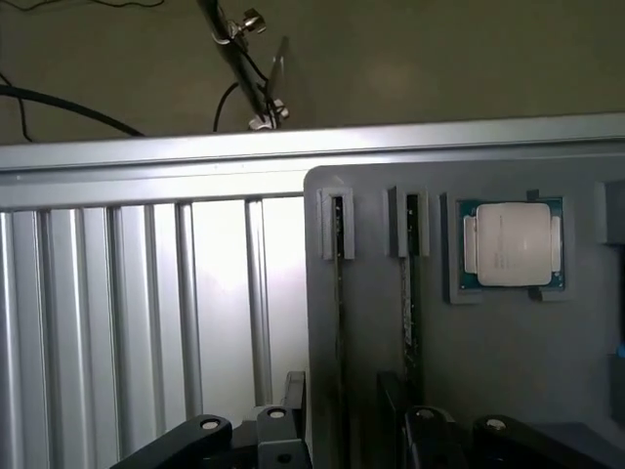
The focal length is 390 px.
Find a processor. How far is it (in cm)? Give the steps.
Location: (511, 245)
Edge pixels: (459, 245), (562, 243)
Size in pixels = sqrt((562 - 459)^2 + (245 - 243)^2) = 103 px
Actual size: about 5.2 cm
Distance from the camera = focal length * actual size / size in pixels = 390 * 5.2 / 103 = 19.7 cm
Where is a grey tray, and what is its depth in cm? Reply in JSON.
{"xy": [547, 371], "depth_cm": 20.6}
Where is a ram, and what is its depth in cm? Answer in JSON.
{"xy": [338, 292], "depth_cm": 19.9}
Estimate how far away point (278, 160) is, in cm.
21.6
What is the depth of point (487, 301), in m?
0.205
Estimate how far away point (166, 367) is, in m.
0.216
